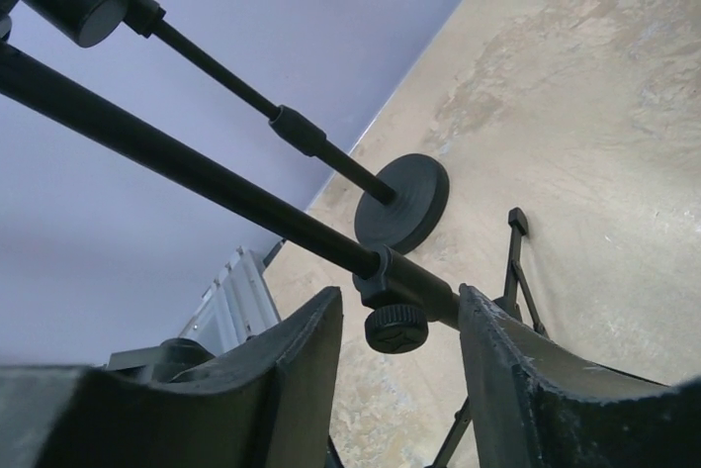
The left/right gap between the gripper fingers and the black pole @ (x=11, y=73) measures 3.2 in to the left.
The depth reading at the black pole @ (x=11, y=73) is 3.6 in.
